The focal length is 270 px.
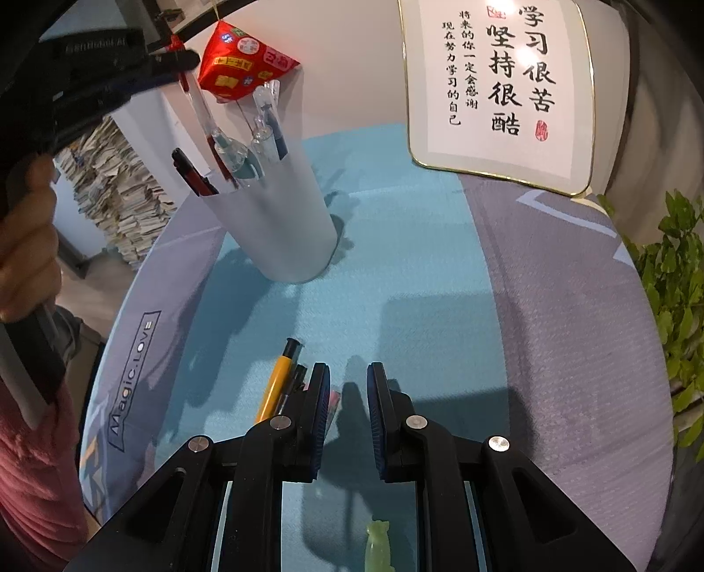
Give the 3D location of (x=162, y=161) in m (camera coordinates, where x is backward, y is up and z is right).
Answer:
(-0.552, 0.392, -0.528)

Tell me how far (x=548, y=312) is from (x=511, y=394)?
62mm

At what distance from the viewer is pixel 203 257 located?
26.8 cm

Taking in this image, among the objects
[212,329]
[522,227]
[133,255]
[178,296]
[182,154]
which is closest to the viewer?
[182,154]

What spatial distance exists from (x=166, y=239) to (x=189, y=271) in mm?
124

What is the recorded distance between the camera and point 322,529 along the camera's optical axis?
11.0cm

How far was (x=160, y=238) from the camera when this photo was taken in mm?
336

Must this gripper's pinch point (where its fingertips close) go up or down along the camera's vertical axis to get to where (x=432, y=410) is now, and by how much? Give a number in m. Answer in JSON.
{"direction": "down", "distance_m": 0.024}

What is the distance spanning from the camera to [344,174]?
0.906 ft

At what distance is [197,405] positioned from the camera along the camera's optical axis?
0.17 meters

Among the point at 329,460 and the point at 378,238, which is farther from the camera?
the point at 378,238

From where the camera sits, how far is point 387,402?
8.6 cm

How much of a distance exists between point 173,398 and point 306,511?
0.471 feet

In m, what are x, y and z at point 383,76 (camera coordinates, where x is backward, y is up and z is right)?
(-0.404, 0.450, 0.067)

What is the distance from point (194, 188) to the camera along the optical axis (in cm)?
14.1

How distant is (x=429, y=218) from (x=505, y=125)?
0.12m

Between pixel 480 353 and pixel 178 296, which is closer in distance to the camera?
pixel 480 353

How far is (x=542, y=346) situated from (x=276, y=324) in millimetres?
182

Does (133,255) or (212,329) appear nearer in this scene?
(212,329)

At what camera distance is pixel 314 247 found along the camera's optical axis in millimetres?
192

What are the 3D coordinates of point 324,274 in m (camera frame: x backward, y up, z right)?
(-0.207, 0.020, -0.020)

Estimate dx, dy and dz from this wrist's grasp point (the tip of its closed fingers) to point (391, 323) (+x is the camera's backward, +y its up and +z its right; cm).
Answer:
(-4.1, 2.2, 2.5)

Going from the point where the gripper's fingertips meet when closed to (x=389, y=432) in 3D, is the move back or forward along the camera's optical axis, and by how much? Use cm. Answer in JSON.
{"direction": "back", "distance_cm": 5.7}

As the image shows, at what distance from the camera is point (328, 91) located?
449mm

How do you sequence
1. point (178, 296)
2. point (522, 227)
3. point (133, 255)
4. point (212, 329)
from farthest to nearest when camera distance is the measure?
point (133, 255)
point (178, 296)
point (212, 329)
point (522, 227)

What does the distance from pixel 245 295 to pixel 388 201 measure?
0.497 ft

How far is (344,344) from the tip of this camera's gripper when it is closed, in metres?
0.04
